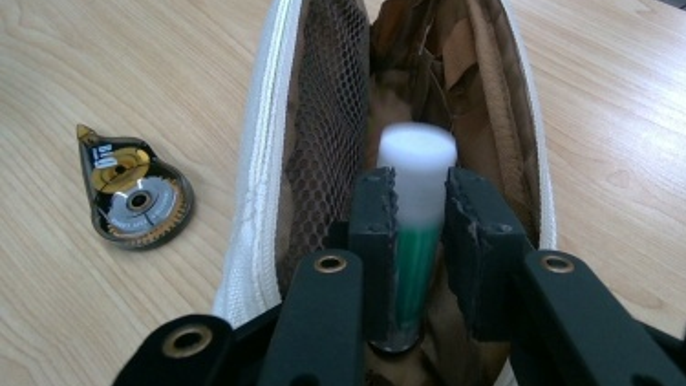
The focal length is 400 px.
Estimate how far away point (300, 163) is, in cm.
11.2
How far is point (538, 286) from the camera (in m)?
0.064
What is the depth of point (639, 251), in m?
0.207
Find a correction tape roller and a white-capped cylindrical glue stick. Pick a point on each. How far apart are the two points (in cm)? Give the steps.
Correction tape roller: at (138, 191), depth ≈ 21.2 cm
White-capped cylindrical glue stick: at (423, 167), depth ≈ 10.1 cm
Difference across the image ≈ 14.3 cm
Depth difference = 21.2 − 10.1 = 11.1 cm
Total distance = √(difference across the image² + depth difference²) = √(14.3² + 11.1²) = 18.1 cm
